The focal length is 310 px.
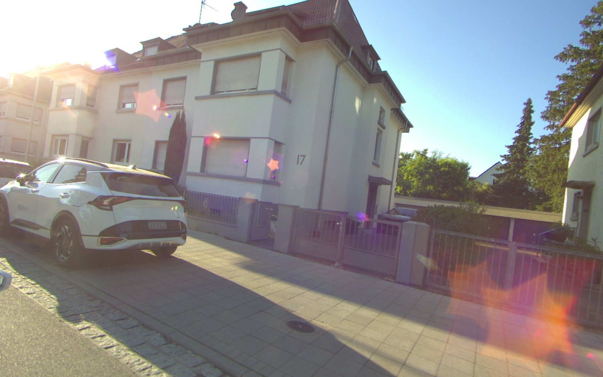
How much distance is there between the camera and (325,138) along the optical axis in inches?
470

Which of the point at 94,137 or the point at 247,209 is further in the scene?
the point at 94,137

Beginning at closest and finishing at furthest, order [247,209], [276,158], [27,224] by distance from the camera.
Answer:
[27,224]
[247,209]
[276,158]

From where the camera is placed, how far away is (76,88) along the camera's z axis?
1861 centimetres

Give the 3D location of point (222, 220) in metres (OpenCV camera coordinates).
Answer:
(-2.55, 0.70, 9.87)

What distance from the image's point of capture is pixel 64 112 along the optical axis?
19.2 meters

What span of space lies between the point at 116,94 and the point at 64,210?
16809 mm

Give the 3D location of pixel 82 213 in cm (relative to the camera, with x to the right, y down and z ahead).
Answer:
(-324, 24, 455)

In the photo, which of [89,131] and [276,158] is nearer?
[276,158]

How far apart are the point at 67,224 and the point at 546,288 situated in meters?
10.1

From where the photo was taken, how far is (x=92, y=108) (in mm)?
23156

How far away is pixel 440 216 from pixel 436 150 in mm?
47931

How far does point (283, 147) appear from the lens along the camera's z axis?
1171 centimetres

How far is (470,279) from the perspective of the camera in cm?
753

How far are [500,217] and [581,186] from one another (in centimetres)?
933

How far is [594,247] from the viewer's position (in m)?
9.75

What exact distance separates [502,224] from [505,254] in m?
7.87

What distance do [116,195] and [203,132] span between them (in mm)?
8517

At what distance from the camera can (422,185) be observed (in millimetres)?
34855

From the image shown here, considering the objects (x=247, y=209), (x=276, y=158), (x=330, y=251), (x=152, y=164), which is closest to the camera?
(x=330, y=251)

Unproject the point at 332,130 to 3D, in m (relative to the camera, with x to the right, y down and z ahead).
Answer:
(1.16, -2.56, 12.36)

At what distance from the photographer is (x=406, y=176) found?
36174 mm

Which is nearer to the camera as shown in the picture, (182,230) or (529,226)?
(182,230)
